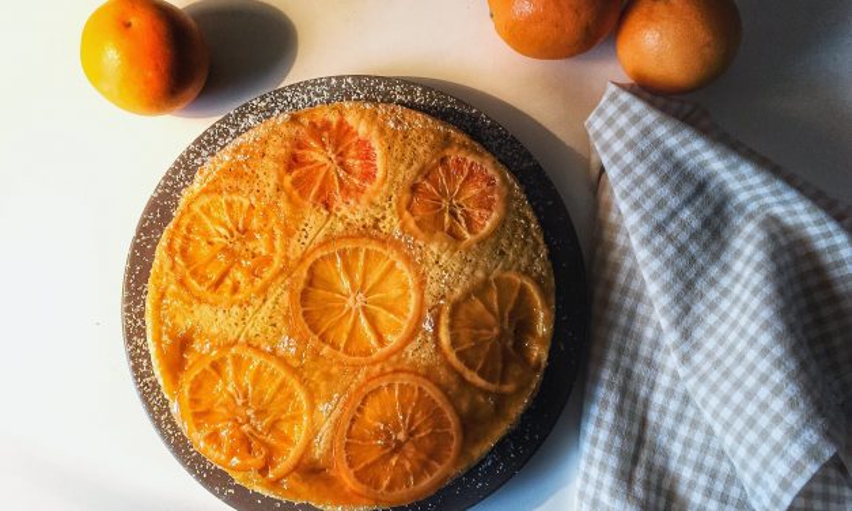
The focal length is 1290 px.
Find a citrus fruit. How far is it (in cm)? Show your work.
Position in the image: (397, 438)
Endpoints: (367, 496), (427, 379)
Span in the image = sqrt((427 - 367)^2 + (496 - 379)^2) = 131 px
Actual span: about 7.0 cm
Depth = focal length * actual span / span in the image = 1290 * 7.0 / 131 = 68.9 cm
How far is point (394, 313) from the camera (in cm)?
69.3
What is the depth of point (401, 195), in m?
0.700
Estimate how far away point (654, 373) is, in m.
0.724
